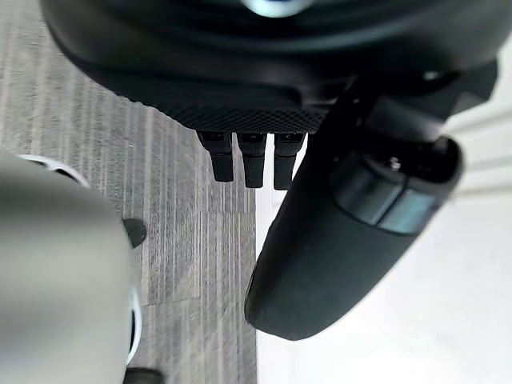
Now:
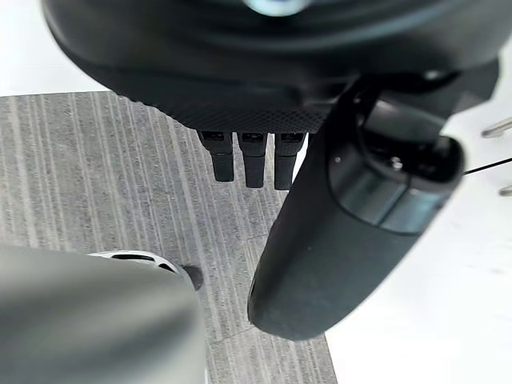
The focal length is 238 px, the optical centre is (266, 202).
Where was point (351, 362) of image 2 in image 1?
[272, 352]
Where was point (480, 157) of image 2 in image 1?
hidden
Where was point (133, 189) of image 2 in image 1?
[88, 123]
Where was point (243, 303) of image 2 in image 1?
[179, 274]
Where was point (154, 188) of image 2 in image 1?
[113, 130]
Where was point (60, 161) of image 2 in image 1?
[15, 71]
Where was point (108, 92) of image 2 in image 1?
hidden
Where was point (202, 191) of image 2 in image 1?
[166, 149]
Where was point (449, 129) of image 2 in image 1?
hidden
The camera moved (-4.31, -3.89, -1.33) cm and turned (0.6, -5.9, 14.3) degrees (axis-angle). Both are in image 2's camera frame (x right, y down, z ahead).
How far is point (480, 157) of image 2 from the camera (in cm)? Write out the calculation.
In image 1: hidden, so can't triangulate
Depth by eye ~ 26.5 cm
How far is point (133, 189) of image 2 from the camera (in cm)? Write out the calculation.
In image 1: (88, 123)
Lens distortion: small
Without the rotation = (88, 123) rotated by (-0.6, 5.9, -14.3) degrees = (111, 171)
Parallax in x = 111 - 133 = -22 px
Pixels from centre = 111 - 266 = -155 px
Depth = (focal length * move right - pixels from centre * move ahead) / parallax = (238 * (-4.31) - (-155) * (-1.33)) / (-22) = (-1025.78 - 206.15) / (-22) = -1231.93 / (-22) = 56.0 cm
